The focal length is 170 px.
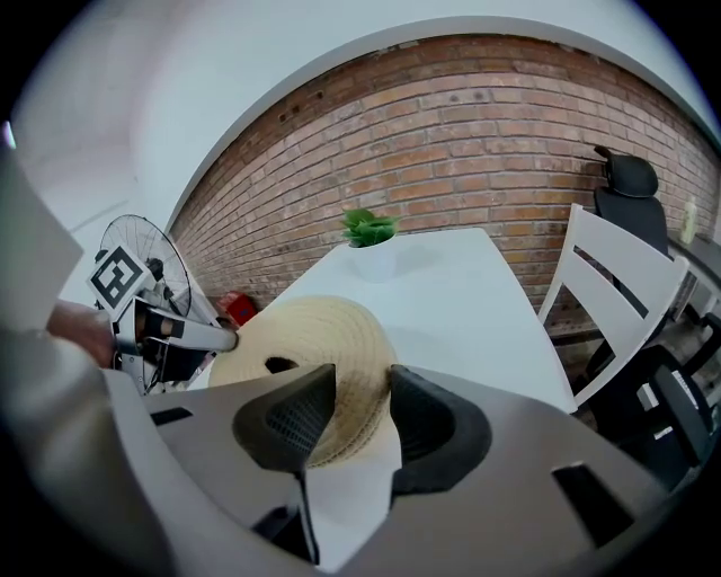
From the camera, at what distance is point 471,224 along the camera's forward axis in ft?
1.832

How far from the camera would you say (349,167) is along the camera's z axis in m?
0.589

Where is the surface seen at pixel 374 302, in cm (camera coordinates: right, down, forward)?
(2.6, 3.6, 34.3)

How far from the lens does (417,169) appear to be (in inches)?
20.52

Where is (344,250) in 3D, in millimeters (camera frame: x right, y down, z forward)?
(-73, -142, 689)

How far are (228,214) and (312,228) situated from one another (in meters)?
0.726

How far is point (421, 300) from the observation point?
0.308 meters

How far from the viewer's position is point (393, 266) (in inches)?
15.27

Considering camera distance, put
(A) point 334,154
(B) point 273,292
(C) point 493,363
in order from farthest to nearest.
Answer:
1. (B) point 273,292
2. (A) point 334,154
3. (C) point 493,363

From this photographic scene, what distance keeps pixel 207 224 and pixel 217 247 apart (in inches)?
8.35

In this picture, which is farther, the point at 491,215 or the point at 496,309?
the point at 491,215

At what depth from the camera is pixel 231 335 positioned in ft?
0.548

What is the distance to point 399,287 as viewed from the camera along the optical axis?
14.28 inches

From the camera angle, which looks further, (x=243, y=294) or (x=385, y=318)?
(x=243, y=294)

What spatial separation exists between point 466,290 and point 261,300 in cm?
153.0

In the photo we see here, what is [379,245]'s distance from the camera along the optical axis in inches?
13.48

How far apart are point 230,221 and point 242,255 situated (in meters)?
0.265
